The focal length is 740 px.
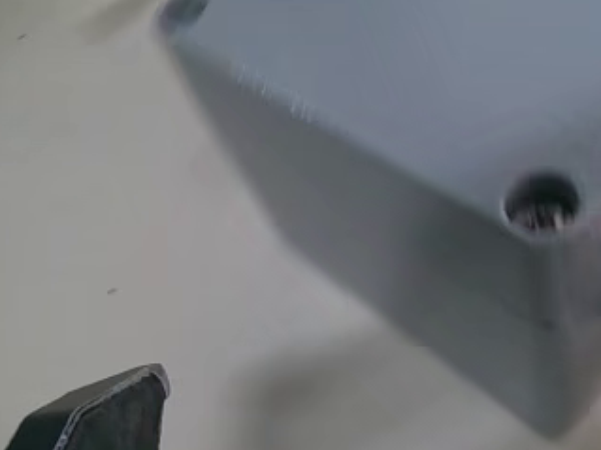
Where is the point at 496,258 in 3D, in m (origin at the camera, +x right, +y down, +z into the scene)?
(0.021, 0.004, 0.080)

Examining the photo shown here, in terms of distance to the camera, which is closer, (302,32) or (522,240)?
(522,240)

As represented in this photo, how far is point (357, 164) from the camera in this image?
9.2cm

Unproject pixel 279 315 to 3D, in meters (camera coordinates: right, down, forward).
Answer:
(-0.004, 0.017, 0.140)

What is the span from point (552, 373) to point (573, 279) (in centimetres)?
2.0

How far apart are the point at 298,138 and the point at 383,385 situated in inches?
1.94

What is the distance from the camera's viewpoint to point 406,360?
0.127m

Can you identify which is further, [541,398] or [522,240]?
[541,398]

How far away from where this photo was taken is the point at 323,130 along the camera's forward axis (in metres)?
0.093

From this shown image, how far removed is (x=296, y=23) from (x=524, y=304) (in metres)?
0.048

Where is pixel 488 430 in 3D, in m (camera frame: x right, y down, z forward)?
(0.031, 0.033, 0.116)

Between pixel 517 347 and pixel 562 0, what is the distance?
4.3 centimetres

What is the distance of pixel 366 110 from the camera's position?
0.090 m

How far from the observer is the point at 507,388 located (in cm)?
10.4

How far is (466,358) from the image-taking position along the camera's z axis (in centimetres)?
10.6

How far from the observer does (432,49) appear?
0.301ft

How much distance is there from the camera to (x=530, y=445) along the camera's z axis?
0.112 m

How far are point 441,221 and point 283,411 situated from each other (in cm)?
5.8

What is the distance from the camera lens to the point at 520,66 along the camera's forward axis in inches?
3.39

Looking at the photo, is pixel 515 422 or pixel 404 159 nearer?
pixel 404 159
